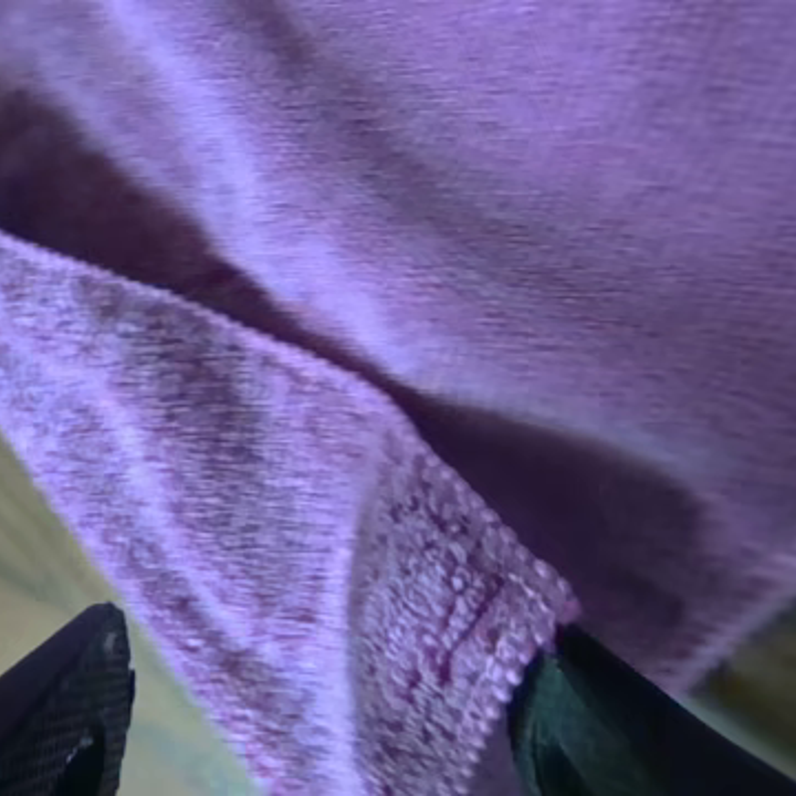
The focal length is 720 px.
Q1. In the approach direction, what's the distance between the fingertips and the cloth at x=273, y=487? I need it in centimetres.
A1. The axial distance from the jaws to the cloth at x=273, y=487 is 3.3 centimetres.

